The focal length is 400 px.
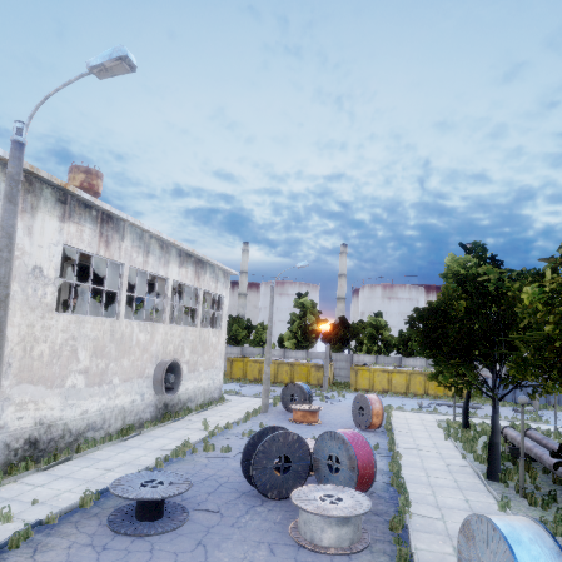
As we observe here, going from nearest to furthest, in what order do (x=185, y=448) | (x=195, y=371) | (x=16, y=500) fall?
1. (x=16, y=500)
2. (x=185, y=448)
3. (x=195, y=371)

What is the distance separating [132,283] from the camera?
3296 centimetres

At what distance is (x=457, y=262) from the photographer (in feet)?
81.8

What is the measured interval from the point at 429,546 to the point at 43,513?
9.98m

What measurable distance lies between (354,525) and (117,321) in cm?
1353

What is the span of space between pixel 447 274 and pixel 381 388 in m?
19.2

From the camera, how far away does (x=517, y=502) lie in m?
12.7

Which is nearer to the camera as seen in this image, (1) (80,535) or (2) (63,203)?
(1) (80,535)

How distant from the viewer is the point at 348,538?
922 centimetres

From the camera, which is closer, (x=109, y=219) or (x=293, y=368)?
(x=109, y=219)

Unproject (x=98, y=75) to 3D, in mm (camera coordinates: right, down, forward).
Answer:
(-3576, -3987, 8269)

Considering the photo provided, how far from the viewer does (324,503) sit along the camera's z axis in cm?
972

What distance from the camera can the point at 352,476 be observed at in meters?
11.8

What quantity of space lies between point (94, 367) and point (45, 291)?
4.10 metres

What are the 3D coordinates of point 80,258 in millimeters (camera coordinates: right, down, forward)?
(-9878, -1003, 20243)

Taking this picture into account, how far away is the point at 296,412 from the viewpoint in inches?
939

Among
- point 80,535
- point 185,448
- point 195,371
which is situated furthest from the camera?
point 195,371

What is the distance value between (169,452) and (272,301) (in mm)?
13060

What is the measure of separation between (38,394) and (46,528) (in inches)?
228

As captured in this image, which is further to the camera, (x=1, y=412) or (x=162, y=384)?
(x=162, y=384)

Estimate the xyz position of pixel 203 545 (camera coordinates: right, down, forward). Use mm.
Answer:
(-1815, 6259, 9100)

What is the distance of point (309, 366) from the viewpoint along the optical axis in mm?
42866

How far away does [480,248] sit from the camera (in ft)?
81.5
